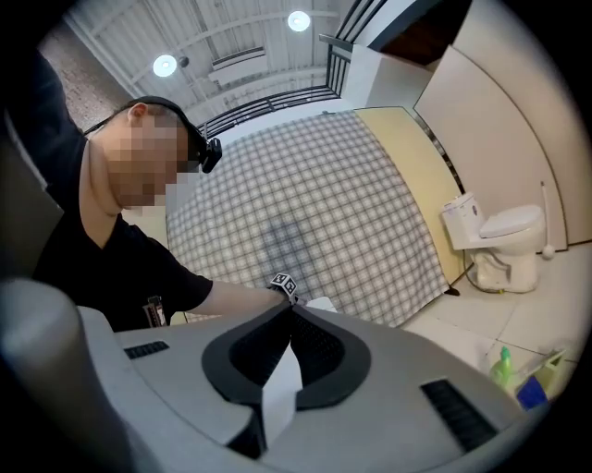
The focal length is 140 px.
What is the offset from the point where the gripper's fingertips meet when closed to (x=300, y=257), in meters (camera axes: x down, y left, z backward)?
(0.081, -0.048, -0.706)

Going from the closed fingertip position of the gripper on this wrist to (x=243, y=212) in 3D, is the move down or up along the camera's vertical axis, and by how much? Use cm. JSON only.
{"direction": "up", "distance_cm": 20.2}

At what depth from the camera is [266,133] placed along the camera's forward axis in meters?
1.001

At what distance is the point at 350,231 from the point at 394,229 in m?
0.317

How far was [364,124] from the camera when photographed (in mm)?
968

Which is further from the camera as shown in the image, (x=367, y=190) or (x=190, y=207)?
(x=190, y=207)

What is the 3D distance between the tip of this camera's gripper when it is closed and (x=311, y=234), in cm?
73.7

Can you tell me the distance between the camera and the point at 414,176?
0.851 metres

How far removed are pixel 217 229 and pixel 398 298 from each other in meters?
1.285

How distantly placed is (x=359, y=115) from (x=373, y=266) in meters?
1.334

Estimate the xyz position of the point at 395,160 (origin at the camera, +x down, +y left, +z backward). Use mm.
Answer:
(-589, -809, -887)

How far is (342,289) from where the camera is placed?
76.8 cm

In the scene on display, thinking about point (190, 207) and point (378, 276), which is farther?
point (190, 207)

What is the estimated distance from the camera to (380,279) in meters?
0.761

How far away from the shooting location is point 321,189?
0.879 metres

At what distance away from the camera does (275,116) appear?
6.389ft

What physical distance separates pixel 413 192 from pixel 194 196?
5.543ft

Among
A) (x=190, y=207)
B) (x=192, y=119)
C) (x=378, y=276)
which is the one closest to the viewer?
(x=378, y=276)

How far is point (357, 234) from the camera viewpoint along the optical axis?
2.677ft

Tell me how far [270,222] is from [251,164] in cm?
48.0

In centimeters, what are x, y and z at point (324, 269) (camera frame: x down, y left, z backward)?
(20.4, -18.1, -79.3)

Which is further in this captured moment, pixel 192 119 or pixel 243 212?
pixel 192 119

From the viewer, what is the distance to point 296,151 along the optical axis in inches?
37.20

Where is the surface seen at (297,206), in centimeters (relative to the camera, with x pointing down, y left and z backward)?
(-17.7, -2.6, -86.8)

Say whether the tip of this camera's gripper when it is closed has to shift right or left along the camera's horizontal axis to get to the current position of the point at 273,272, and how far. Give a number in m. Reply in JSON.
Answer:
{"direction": "left", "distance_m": 0.111}

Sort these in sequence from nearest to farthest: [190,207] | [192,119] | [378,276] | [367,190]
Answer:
[378,276] → [367,190] → [190,207] → [192,119]

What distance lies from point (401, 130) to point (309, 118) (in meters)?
0.884
